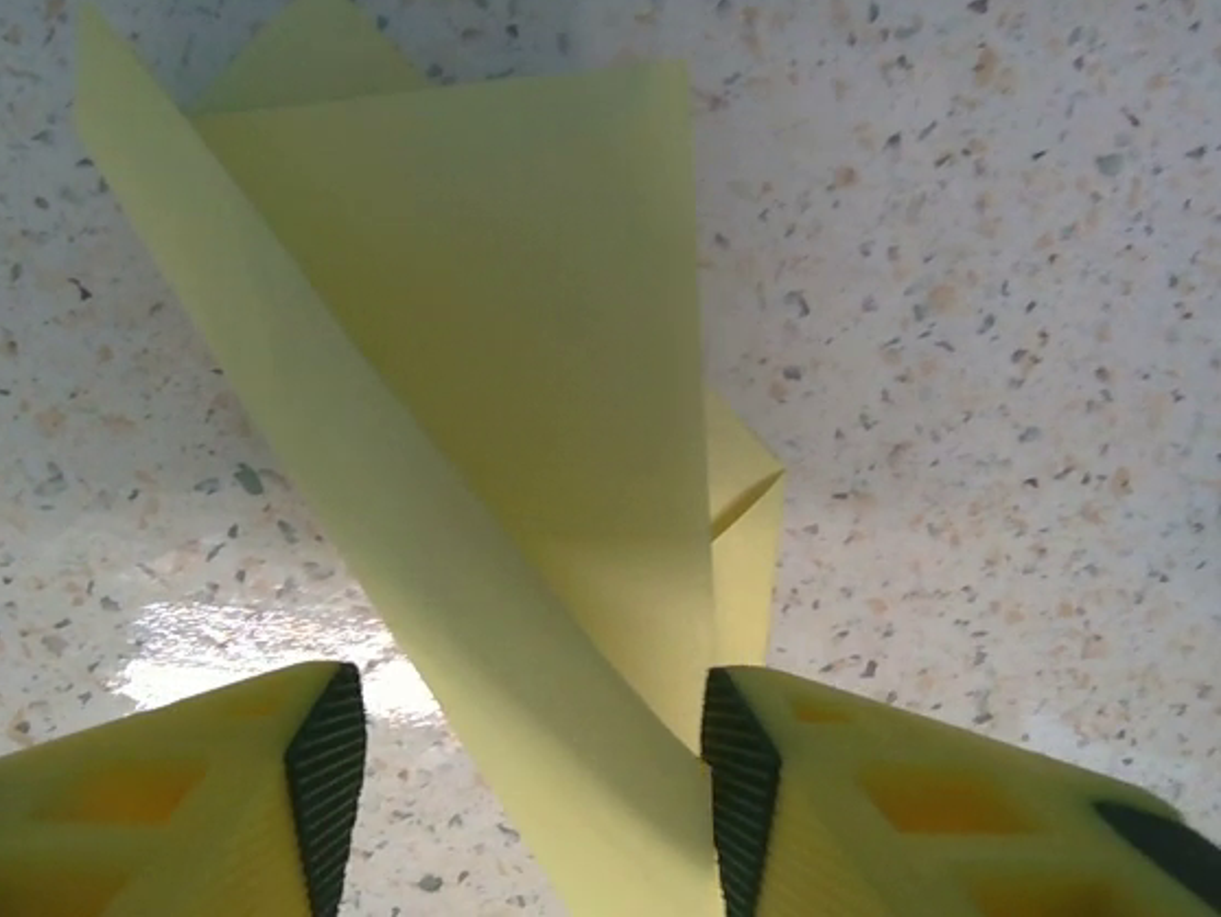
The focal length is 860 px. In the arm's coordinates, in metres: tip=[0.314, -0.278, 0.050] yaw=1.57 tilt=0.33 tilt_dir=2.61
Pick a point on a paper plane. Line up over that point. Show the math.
Paper plane: at (480, 351)
Spot straight below the gripper: (512, 640)
Error right in the image: about -0.002 m
Error up in the image: about 0.034 m
Image right, in the arm's axes = (cos(yaw), sin(yaw)) = (cos(1.57), sin(1.57)) = (0.001, 1.000)
Image up, in the arm's axes = (-sin(yaw), cos(yaw)) = (-1.000, 0.001)
Move = error right * image right + error up * image up = -0.002 * (0.001, 1.000) + 0.034 * (-1.000, 0.001) = (-0.034, -0.002) m
Target = tip + move = (0.314, -0.278) + (-0.034, -0.002) = (0.280, -0.280) m
Distance to move = sqrt((-0.034)^2 + (-0.002)^2) = 0.034 m
Lined up already (within 0.02 m)? 0.034 >= 0.02, so no
